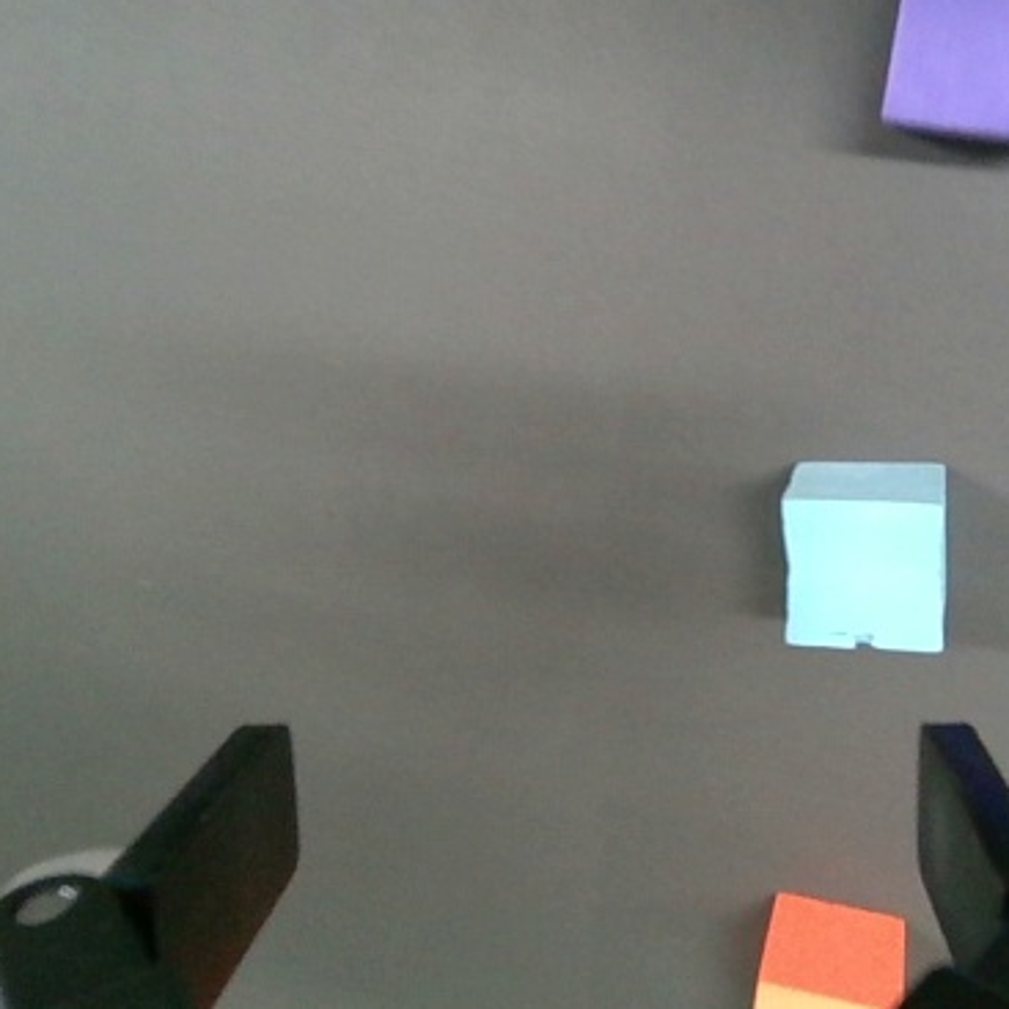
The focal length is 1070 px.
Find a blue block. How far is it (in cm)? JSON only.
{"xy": [864, 526], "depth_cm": 39.4}
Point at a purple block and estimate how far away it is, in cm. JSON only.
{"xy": [988, 31], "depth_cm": 36.7}
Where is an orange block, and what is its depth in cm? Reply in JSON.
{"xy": [834, 958], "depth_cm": 46.7}
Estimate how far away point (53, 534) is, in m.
0.570
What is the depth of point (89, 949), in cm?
9.8
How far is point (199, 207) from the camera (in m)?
0.512
